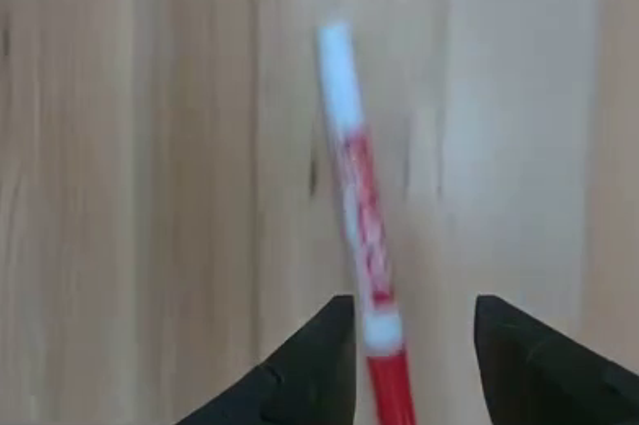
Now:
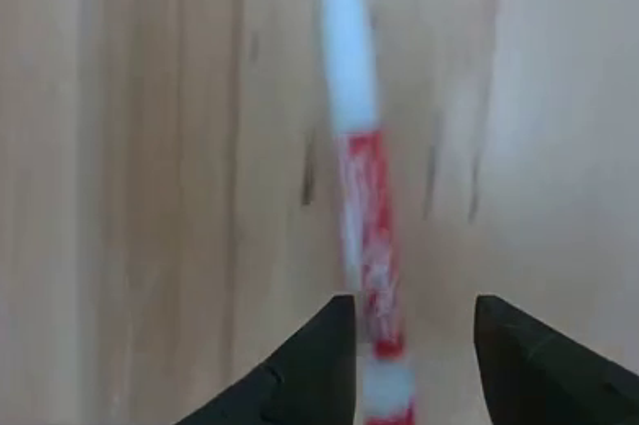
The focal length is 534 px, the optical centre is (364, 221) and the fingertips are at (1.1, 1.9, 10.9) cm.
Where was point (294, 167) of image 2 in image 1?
[303, 167]
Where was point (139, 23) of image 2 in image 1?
[178, 58]
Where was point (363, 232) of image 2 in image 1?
[358, 213]
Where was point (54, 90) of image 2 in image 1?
[114, 117]
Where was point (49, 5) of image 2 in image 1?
[110, 51]
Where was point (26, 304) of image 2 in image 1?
[92, 298]
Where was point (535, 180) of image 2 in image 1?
[484, 178]
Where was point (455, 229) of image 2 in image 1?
[428, 212]
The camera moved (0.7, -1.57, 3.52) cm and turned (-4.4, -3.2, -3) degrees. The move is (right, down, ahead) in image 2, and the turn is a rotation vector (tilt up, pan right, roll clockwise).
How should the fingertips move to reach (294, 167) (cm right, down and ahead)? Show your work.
In image 1: (303, 167)
Lens distortion: small
With the camera's turn undone = (303, 167) rotated by (4.4, 3.2, 3) degrees = (337, 123)
Shift in y = 123 - 167 = -44 px
Pixels from centre = 123 - 221 = -98 px
Depth = (focal length * move down - pixels from centre * move ahead) / shift = (534 * (-1.57) - (-98) * 3.52) / (-44) = (-838.38 - (-344.96)) / (-44) = -493.42 / (-44) = 11.2 cm
Right of the camera = (x - centre x) * depth / focal length = (294 - 364) * 11.2 / 534 = -1.5 cm
Down from the camera = (y - centre y) * depth / focal length = (167 - 221) * 11.2 / 534 = -1.1 cm
From the fingertips = (right, down, depth) - fingertips = (-1.5, -1.1, 11.2) - (1.1, 1.9, 10.9) = (-2.6, -3.0, 0.3) cm
Is that point where the fingertips would close? no
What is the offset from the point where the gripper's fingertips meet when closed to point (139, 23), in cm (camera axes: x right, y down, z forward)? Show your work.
In image 1: (178, 58)
Lens distortion: small
With the camera's turn undone = (178, 58) rotated by (4.4, 3.2, 3) degrees = (216, 6)
Shift in x = 216 - 139 = 77 px
Pixels from centre = 216 - 364 = -148 px
Depth = (focal length * move right - pixels from centre * move ahead) / shift = (534 * 0.7 - (-148) * 3.52) / 77 = (373.8 - (-520.96)) / 77 = 894.76 / 77 = 11.6 cm
Right of the camera = (x - centre x) * depth / focal length = (139 - 364) * 11.6 / 534 = -4.9 cm
Down from the camera = (y - centre y) * depth / focal length = (23 - 221) * 11.6 / 534 = -4.3 cm
From the fingertips = (right, down, depth) - fingertips = (-4.9, -4.3, 11.6) - (1.1, 1.9, 10.9) = (-6.0, -6.2, 0.7) cm
Is that point where the fingertips would close? no
